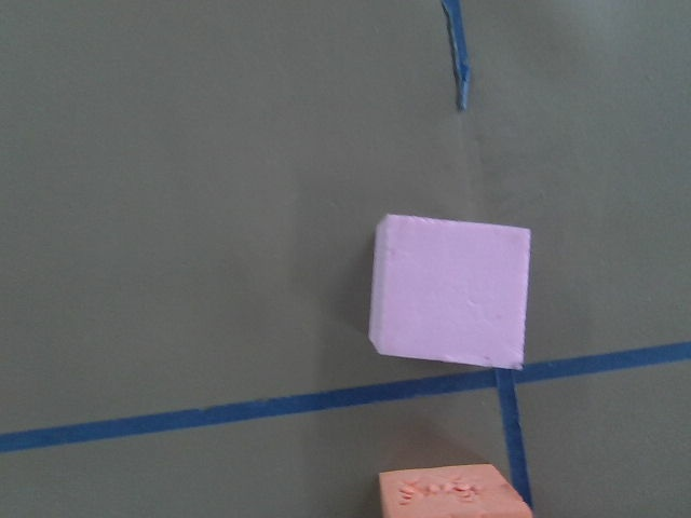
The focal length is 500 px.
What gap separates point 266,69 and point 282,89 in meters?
0.01

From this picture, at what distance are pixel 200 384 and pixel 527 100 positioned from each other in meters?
0.24

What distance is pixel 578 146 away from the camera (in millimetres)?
279

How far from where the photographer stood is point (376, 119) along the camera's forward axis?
0.28 metres

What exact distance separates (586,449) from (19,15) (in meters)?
0.39

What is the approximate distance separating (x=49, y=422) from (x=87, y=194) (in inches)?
4.84

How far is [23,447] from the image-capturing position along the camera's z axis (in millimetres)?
264

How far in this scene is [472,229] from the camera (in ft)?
0.71

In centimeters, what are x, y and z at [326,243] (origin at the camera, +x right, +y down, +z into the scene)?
(-1.1, -1.0, 27.3)

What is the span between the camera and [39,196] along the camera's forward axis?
270 millimetres

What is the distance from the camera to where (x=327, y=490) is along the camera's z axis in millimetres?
268

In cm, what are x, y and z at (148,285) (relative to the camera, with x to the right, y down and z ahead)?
(-10.6, 1.3, 27.0)

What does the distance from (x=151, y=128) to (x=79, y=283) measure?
9.2cm

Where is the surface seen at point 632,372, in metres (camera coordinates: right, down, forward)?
(0.157, 0.061, 0.275)

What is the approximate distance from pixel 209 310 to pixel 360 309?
0.08 meters

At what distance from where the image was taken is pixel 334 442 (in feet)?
0.88

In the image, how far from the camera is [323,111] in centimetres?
27.6

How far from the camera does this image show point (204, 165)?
0.27 m
